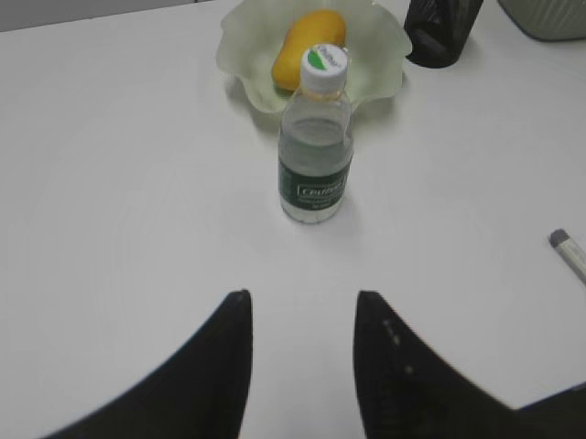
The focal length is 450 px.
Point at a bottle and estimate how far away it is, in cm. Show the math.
Pixel: (316, 151)
Edge pixels: (279, 133), (350, 133)
Size in pixels = 350 - 279 = 71 px
True size: about 5.4 cm
Depth = focal length * true size / size in pixels = 450 * 5.4 / 71 = 34.2 cm
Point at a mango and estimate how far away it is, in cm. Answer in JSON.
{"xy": [318, 26], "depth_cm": 50.2}
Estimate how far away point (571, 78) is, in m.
0.55
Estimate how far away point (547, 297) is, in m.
0.39
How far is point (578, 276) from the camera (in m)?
0.40
